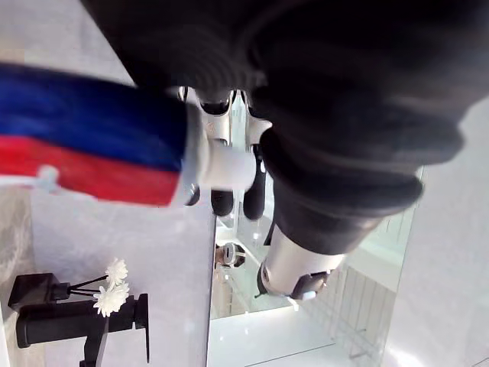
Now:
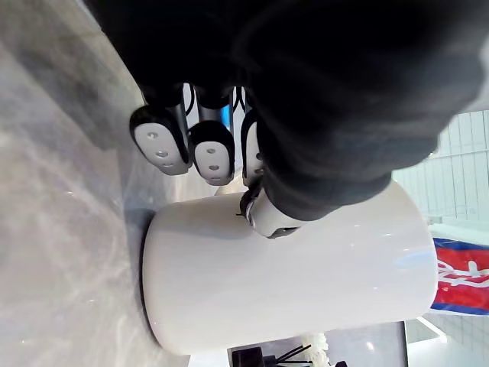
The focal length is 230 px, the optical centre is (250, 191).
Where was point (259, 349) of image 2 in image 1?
[51, 275]
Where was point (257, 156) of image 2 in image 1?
moved
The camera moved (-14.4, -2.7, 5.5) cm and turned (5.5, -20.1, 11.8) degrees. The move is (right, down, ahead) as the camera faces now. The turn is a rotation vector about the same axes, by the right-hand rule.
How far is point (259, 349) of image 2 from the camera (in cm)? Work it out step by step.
In image 1: (51, 275)
Lens distortion: small
Corrected for the turn = (51, 275) rotated by (-5.5, 20.1, -11.8) degrees = (176, 309)
Disparity in x = 176 - 259 = -83 px
Pixels from centre = 176 - 250 = -74 px
Depth = (focal length · move right - pixels from centre · move ahead) / disparity = (230 · (-14.4) - (-74) · 5.5) / (-83) = (-3312 - (-407)) / (-83) = -2905 / (-83) = 35.0 cm
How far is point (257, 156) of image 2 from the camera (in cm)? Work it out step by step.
In image 1: it moved, so can't triangulate
Depth ≈ 9.6 cm
